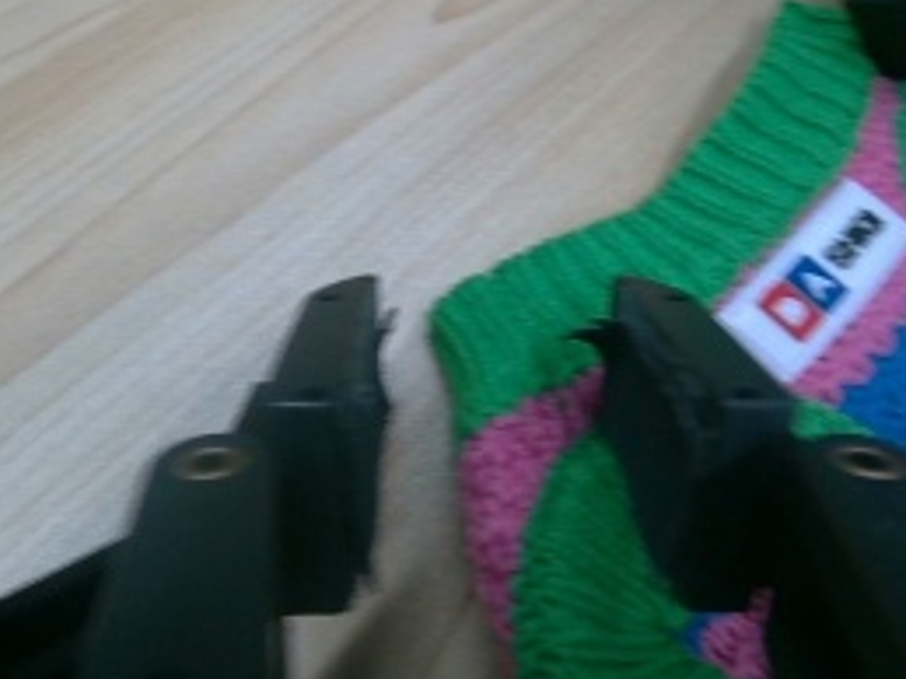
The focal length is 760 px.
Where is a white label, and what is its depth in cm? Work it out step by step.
Position in the image: (834, 260)
Endpoints: (785, 245), (856, 313)
Size in the image = sqrt((856 - 785)^2 + (313 - 245)^2) = 98 px
Physical size: about 1.4 cm
Distance from the camera = focal length * physical size / size in the image = 760 * 1.4 / 98 = 10.9 cm
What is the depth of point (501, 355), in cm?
10.1
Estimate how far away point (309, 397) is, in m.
0.07
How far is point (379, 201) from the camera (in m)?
0.13
